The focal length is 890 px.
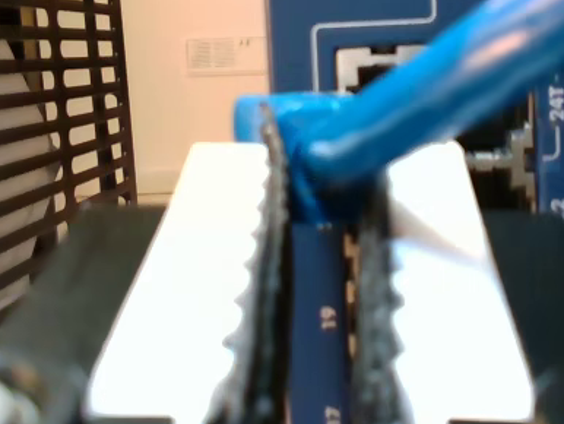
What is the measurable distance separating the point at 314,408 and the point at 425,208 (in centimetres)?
4.7

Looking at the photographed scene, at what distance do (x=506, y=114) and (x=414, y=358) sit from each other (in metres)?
0.06

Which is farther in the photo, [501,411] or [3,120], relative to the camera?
[3,120]

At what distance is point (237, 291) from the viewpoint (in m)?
0.08

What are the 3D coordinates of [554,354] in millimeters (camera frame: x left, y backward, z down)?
(-22, -71, 11)

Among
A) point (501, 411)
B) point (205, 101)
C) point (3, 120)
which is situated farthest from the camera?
point (205, 101)

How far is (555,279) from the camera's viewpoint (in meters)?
0.08

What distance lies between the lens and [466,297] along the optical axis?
0.256ft

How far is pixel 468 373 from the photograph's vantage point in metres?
0.07

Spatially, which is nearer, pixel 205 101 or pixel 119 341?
pixel 119 341

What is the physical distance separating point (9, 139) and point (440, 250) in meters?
0.32

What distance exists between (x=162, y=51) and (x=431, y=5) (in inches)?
88.38

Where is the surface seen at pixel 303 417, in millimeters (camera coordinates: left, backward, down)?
(-3, -129, 29)

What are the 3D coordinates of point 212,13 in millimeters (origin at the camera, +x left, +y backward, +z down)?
(181, -2326, -517)

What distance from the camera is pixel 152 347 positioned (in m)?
0.07

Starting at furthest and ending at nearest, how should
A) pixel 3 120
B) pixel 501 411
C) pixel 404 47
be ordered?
pixel 3 120 > pixel 404 47 > pixel 501 411

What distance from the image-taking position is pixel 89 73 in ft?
1.55

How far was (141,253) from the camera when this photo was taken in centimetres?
8.7

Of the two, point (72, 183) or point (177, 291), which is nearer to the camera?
point (177, 291)

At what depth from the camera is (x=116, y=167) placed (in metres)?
0.51

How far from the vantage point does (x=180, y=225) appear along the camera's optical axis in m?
0.09

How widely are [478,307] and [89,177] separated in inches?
16.06
